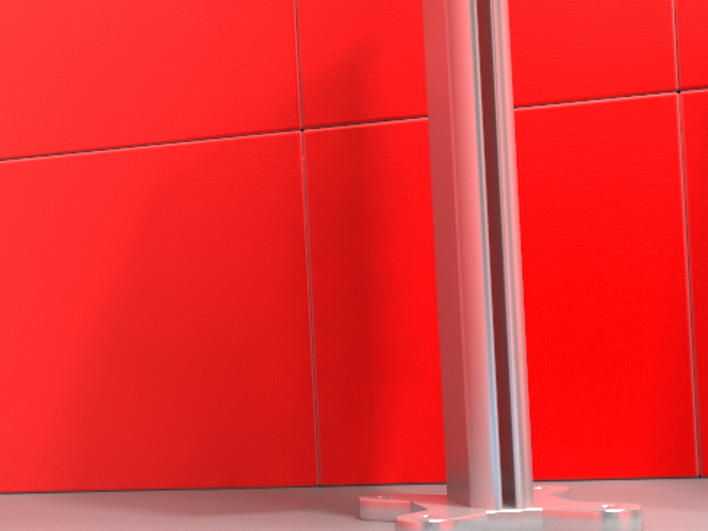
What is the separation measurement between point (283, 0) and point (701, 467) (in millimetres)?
848

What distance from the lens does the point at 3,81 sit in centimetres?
191

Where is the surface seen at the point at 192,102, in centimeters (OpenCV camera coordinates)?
(-23, -23, 185)

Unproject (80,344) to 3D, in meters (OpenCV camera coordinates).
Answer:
(-0.40, 0.12, 1.86)

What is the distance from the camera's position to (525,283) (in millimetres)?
1749

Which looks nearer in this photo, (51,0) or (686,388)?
(686,388)

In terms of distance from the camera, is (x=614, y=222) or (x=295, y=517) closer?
(x=295, y=517)

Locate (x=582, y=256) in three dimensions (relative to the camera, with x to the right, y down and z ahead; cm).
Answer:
(30, -1, 174)

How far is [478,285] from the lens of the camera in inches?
49.1

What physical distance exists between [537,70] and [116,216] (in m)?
0.62

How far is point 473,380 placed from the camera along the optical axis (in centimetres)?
125

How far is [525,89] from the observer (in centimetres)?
177

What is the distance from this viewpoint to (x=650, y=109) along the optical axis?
1736 millimetres

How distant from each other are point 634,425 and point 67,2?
3.30ft

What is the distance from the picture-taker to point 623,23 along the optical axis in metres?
1.75

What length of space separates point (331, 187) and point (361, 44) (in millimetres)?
201

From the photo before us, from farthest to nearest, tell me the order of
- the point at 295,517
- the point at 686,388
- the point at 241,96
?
the point at 241,96 > the point at 686,388 > the point at 295,517

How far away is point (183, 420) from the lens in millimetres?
1823

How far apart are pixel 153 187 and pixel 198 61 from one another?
0.63 feet

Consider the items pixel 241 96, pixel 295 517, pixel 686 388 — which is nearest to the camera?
pixel 295 517

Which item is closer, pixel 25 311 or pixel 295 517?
pixel 295 517

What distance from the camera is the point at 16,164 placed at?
1898 millimetres

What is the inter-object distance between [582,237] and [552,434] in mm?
263
